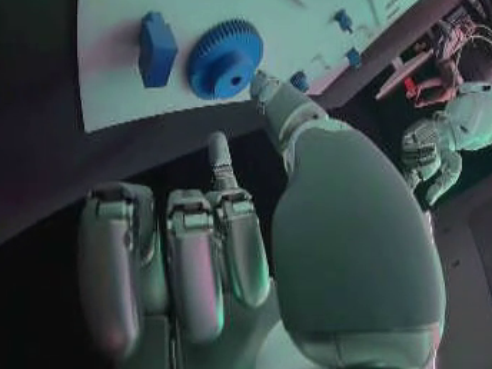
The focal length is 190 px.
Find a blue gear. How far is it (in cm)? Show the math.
Location: (225, 60)
Edges: (194, 91), (255, 29)
Apparent size = √((255 - 194)² + (91 - 29)²) = 87 px
Actual size ≈ 5.4 cm
Depth = focal length × actual size / apparent size = 190 × 5.4 / 87 = 11.8 cm
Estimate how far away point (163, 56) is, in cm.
7.1
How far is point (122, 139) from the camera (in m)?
0.139
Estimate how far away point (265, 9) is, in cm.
11.9
